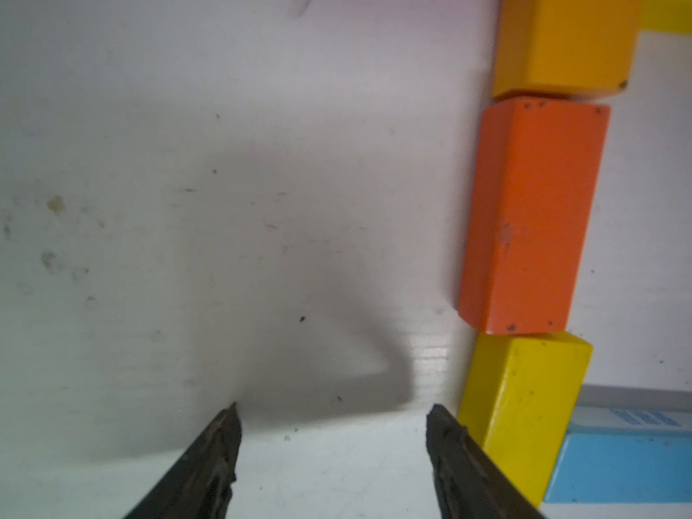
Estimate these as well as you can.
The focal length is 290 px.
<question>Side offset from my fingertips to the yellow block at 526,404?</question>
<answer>right: 58 mm</answer>
